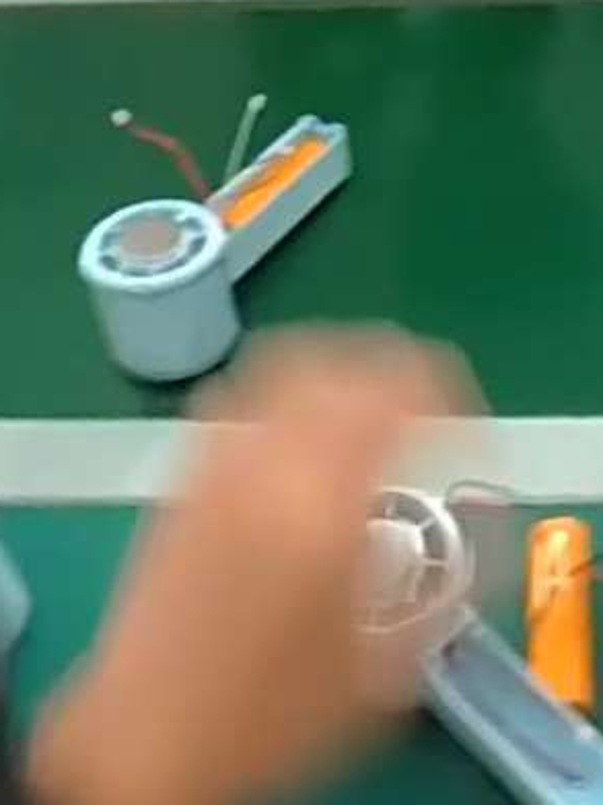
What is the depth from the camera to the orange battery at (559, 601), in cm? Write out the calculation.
Opposite edges: (561, 515), (566, 704)
True size across the line of sight ≈ 6.7 cm
Apparent size = sqrt((566 - 561)^2 + (704 - 515)^2) = 189 px
Focal length ≈ 1300 px
Depth = focal length * true size / apparent size = 1300 * 6.7 / 189 = 46.1 cm
